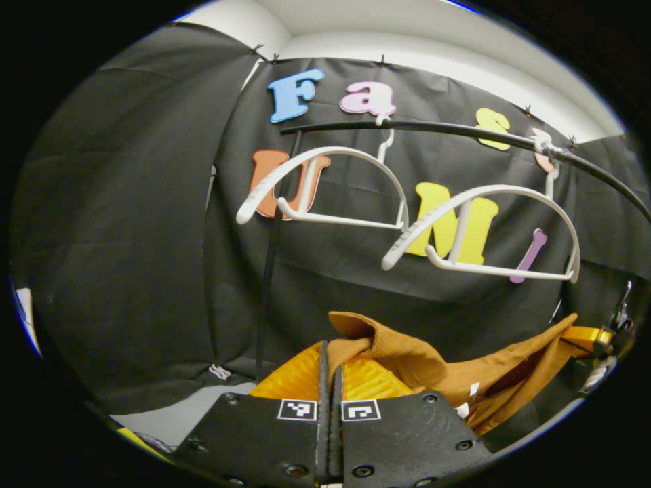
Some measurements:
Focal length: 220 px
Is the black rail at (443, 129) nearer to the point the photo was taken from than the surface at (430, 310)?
yes

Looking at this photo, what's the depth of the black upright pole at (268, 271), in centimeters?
roughly 42.2 cm

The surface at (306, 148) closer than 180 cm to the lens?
yes

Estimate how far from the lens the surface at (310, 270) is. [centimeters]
roughly 75.7 cm

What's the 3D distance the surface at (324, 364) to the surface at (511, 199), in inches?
roughly 35.7 in

